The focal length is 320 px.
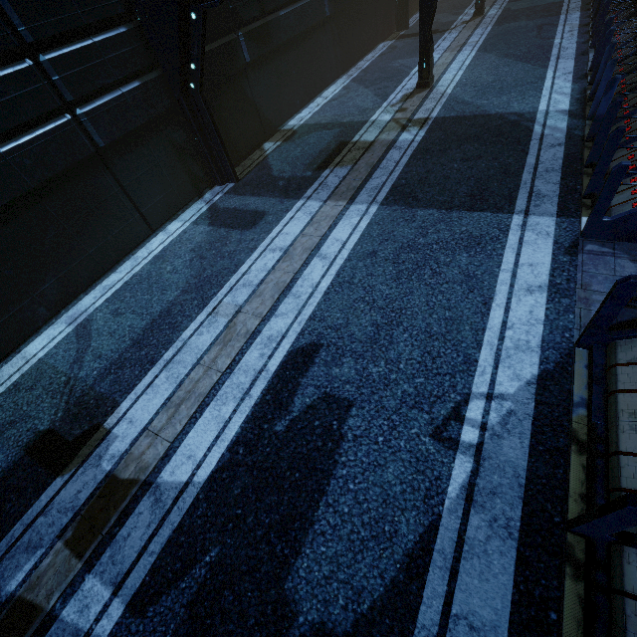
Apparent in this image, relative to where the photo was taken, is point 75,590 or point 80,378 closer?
point 75,590

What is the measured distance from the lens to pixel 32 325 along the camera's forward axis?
278 inches

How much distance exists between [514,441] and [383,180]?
680cm

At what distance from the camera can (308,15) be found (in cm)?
1230

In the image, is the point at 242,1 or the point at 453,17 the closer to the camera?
the point at 242,1

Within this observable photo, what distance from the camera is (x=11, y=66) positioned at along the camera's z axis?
5.80 m

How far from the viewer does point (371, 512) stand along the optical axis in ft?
11.8

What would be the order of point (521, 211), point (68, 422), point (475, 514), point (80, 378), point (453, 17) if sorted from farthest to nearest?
point (453, 17) → point (521, 211) → point (80, 378) → point (68, 422) → point (475, 514)

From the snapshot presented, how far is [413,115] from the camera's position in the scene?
10.7m

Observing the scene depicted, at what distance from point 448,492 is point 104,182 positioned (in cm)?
937

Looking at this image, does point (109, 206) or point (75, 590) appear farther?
point (109, 206)

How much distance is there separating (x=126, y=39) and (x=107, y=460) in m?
8.90

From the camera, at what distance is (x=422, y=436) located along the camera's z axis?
4.01 meters

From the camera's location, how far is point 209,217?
9.01 meters

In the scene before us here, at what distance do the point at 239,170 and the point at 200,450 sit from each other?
9.29 m

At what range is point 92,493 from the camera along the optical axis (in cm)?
448

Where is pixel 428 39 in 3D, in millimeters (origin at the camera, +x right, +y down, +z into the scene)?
(3763, -9553, 10898)

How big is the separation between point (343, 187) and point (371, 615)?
27.2 feet

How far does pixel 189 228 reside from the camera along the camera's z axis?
29.0ft

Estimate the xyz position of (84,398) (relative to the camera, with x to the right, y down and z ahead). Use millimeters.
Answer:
(-4131, 1412, 5613)

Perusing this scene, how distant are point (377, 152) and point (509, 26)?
1283cm

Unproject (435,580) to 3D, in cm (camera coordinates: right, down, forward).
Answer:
(114, 257, 312)

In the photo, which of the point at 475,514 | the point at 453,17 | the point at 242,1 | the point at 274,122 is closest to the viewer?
the point at 475,514
